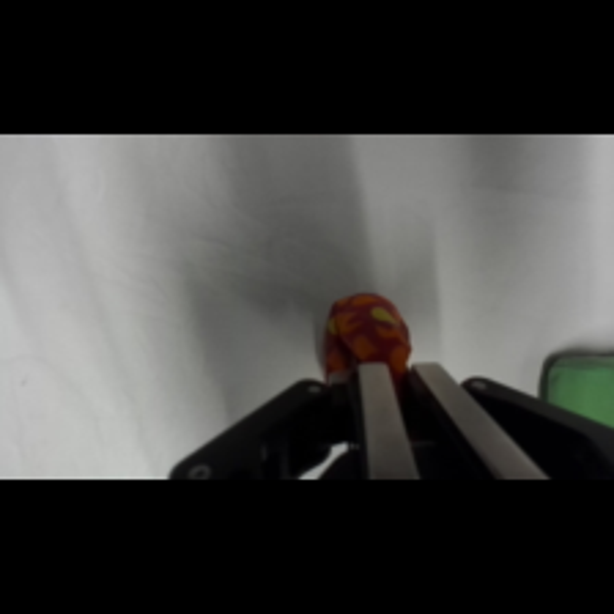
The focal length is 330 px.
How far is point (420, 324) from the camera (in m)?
0.195
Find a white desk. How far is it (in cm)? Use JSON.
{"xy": [165, 275], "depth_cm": 17.9}
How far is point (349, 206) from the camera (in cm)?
17.8
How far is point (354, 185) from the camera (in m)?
0.176
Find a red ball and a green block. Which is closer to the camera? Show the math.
Red ball: pixel (365, 333), depth ~ 14.2 cm
Green block: pixel (582, 385), depth ~ 19.2 cm
Depths: 14.2 < 19.2
Closer to the camera: red ball
